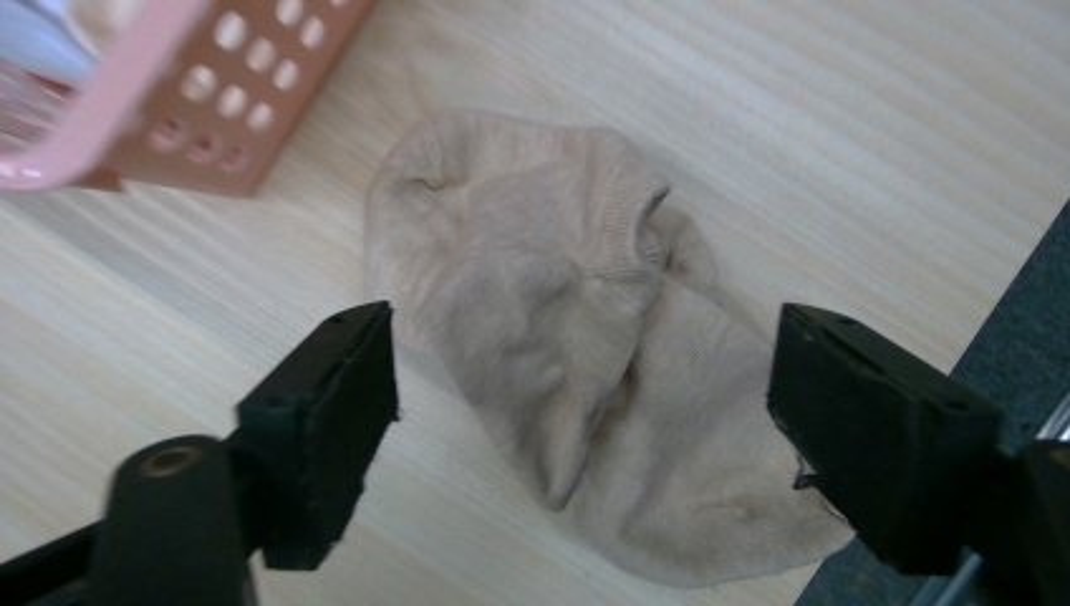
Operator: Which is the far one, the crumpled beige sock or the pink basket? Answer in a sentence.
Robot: The farther one is the crumpled beige sock.
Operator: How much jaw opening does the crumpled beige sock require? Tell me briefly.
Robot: Approximately 4 in.
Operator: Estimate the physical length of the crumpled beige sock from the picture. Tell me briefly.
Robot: 8 in, roughly.
